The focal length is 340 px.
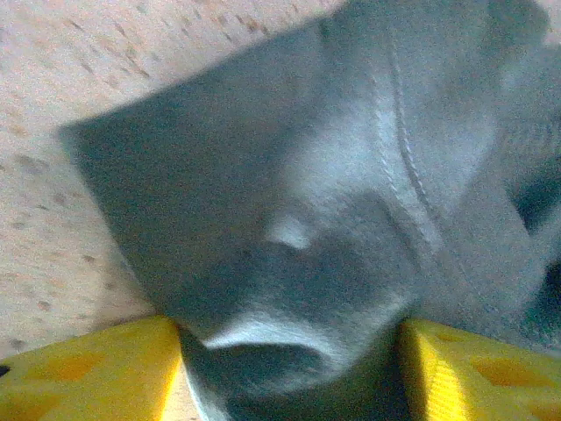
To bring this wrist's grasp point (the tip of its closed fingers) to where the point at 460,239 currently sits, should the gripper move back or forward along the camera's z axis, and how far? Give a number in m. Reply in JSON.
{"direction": "forward", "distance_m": 0.027}

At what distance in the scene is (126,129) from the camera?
85 mm

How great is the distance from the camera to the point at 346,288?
9.8 centimetres

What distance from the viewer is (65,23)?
0.252 feet

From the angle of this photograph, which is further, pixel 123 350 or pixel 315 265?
pixel 315 265

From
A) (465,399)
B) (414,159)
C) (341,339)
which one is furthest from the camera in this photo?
(414,159)

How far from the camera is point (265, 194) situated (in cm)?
9.8

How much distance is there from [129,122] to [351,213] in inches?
2.63

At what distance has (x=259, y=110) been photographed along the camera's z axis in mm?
100

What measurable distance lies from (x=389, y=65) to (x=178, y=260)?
0.09 m

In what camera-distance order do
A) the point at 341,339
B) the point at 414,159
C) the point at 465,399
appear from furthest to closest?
the point at 414,159
the point at 341,339
the point at 465,399

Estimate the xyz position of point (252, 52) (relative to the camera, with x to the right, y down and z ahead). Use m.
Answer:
(-0.008, -0.046, 0.099)

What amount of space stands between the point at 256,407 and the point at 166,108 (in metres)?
0.08

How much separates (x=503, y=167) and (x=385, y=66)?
6.6 cm

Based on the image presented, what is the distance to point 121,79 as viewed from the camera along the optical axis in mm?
83

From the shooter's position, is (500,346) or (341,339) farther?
(341,339)

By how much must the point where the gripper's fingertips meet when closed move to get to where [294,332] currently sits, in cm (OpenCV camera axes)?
(0.3, -0.1, -0.1)

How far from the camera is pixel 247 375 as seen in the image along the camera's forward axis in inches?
3.51

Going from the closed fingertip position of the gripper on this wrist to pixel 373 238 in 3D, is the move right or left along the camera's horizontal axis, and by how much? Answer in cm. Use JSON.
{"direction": "right", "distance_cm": 2.8}

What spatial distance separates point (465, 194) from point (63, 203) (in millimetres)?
126

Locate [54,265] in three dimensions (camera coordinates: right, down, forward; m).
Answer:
(-0.053, 0.013, 0.079)

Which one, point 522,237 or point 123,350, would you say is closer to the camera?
point 123,350

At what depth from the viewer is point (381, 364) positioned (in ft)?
0.32

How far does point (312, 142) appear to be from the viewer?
4.11 inches

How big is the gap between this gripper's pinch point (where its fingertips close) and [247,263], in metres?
0.02

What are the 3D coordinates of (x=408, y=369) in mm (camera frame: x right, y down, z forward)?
(34, 42, 89)

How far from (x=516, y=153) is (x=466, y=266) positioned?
2.31 inches
